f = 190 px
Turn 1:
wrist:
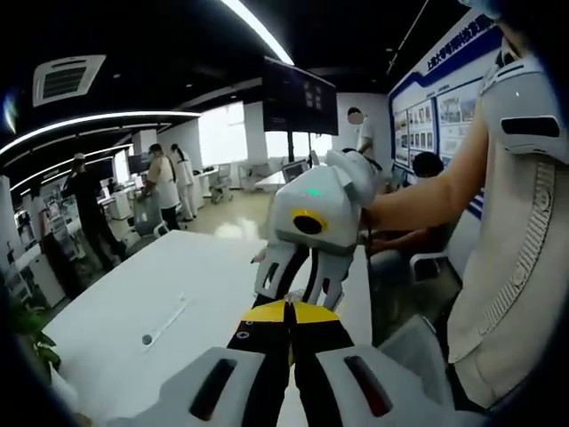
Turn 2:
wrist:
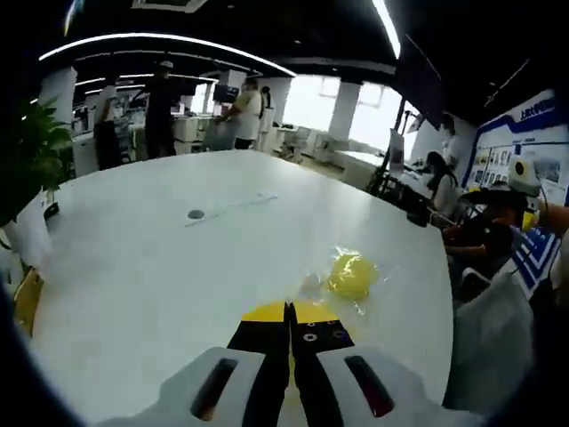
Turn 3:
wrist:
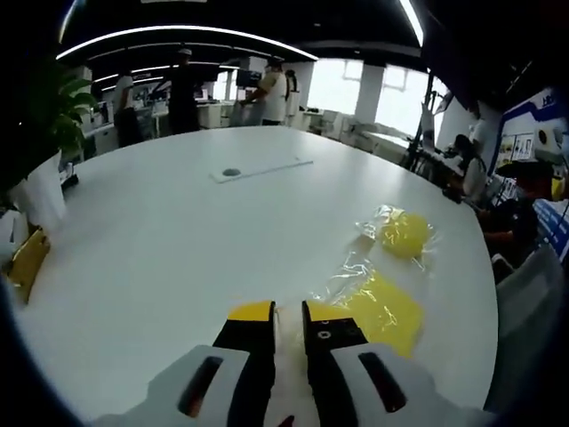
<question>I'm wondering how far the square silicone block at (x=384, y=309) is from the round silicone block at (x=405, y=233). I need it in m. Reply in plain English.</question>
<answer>Measured in 3D, the distance from the round silicone block at (x=405, y=233) to the square silicone block at (x=384, y=309) is 0.15m.</answer>
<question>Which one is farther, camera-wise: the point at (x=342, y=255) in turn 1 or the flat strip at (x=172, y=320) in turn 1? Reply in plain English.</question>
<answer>Of the point at (x=342, y=255) in turn 1 and the flat strip at (x=172, y=320) in turn 1, the more remote from the camera is the flat strip at (x=172, y=320) in turn 1.</answer>
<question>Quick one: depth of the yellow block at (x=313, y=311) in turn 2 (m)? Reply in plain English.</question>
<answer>Measured from the camera, the yellow block at (x=313, y=311) in turn 2 is 0.09m away.</answer>
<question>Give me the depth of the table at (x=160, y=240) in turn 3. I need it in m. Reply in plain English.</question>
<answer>The distance from the camera to the table at (x=160, y=240) in turn 3 is 0.20m.</answer>
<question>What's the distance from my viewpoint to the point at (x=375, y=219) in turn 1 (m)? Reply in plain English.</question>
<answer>The camera is separated from the point at (x=375, y=219) in turn 1 by 0.24m.</answer>
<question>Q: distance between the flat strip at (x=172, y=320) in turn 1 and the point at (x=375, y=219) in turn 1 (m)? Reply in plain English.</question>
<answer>The Euclidean distance from the flat strip at (x=172, y=320) in turn 1 to the point at (x=375, y=219) in turn 1 measures 0.63m.</answer>
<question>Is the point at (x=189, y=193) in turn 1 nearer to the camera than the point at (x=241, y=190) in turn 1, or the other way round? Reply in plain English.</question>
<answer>Of the point at (x=241, y=190) in turn 1 and the point at (x=189, y=193) in turn 1, the one in front from the camera's view is the point at (x=189, y=193) in turn 1.</answer>
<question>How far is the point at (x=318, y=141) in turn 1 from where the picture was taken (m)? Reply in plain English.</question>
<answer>From where the picture was taken, the point at (x=318, y=141) in turn 1 is about 4.47m away.</answer>
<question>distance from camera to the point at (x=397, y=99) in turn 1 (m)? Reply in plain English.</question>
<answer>The estimated depth of the point at (x=397, y=99) in turn 1 from the camera is 2.94m.</answer>
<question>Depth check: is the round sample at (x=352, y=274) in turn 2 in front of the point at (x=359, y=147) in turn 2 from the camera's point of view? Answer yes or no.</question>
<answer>Yes</answer>
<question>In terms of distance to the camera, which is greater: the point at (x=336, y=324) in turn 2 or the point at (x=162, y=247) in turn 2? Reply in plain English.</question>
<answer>Out of the point at (x=336, y=324) in turn 2 and the point at (x=162, y=247) in turn 2, the one further from the camera is the point at (x=162, y=247) in turn 2.</answer>
